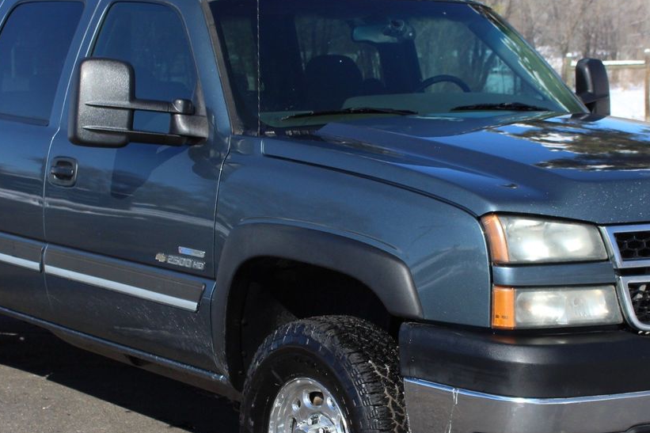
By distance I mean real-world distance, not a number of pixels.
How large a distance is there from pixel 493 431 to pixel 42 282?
97.8 inches

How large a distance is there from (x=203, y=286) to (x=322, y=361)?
76cm

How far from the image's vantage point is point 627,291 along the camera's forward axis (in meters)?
3.83

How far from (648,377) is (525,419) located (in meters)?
0.38

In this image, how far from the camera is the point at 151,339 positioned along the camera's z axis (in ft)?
16.8

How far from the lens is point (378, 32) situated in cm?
534

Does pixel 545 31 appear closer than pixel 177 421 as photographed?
No

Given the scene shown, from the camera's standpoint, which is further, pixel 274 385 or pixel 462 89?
pixel 462 89

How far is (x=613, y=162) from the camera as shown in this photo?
417 cm

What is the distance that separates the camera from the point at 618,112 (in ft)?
127

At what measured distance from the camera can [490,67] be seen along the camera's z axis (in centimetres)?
551

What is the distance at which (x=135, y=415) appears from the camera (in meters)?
6.33

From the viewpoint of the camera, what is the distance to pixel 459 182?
3.94 meters

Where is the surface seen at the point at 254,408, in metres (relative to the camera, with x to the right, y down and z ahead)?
(-0.23, 0.64, 4.49)

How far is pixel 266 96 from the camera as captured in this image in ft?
16.0

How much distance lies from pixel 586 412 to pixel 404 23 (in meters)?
2.20

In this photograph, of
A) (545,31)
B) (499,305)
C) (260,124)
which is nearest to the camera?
(499,305)

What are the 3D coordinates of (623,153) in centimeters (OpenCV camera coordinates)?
(95, -20, 434)

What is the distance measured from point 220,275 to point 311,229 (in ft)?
1.67

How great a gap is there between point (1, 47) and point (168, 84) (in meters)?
1.38

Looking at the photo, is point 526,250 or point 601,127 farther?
point 601,127

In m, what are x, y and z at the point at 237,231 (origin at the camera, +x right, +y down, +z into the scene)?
(-0.29, 0.05, 4.53)

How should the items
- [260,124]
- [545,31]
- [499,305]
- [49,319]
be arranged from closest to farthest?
[499,305] < [260,124] < [49,319] < [545,31]
